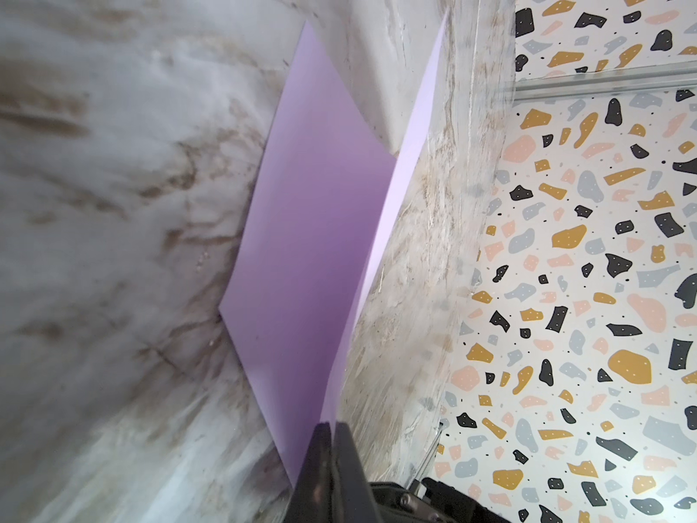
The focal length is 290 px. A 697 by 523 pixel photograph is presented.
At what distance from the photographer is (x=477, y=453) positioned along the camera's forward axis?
67.6 centimetres

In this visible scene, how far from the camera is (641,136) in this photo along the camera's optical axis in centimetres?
60.0

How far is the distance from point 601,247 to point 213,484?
0.759 metres

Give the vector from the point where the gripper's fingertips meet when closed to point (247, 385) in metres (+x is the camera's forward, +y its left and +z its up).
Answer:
(0.025, 0.036, 0.008)

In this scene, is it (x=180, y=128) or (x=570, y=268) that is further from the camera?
(x=570, y=268)

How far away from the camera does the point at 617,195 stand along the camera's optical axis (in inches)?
24.00

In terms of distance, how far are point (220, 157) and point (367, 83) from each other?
3.79 inches

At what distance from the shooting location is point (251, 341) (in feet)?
0.372

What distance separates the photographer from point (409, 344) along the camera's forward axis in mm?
313

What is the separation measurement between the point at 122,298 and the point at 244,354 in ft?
0.164

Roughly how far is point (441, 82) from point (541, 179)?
0.537 metres

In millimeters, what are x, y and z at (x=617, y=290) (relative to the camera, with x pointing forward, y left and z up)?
(600, -525, -54)

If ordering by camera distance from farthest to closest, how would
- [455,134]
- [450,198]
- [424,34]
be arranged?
[450,198] > [455,134] > [424,34]

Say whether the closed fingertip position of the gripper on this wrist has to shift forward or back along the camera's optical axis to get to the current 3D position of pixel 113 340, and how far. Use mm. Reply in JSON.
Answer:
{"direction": "back", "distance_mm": 20}

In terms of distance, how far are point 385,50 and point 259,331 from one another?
0.150 metres

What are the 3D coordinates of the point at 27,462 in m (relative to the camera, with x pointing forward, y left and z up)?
(0.061, 0.073, -0.042)

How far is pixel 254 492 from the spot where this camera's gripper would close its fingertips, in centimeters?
7.3

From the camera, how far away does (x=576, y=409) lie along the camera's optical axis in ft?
2.005

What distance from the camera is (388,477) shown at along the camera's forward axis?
1.147ft

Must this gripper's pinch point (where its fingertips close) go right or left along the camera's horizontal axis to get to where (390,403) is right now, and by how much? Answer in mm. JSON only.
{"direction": "right", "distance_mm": 47}

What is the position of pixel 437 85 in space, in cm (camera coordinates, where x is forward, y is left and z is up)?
(24.0, -6.9, 12.8)

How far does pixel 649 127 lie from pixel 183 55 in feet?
2.695

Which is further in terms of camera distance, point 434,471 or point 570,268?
point 434,471

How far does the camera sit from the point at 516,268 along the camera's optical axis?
67.3 centimetres

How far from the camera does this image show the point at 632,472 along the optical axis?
57.4cm

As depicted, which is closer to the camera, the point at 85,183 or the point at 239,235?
the point at 85,183

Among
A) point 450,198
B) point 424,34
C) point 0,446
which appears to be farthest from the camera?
point 450,198
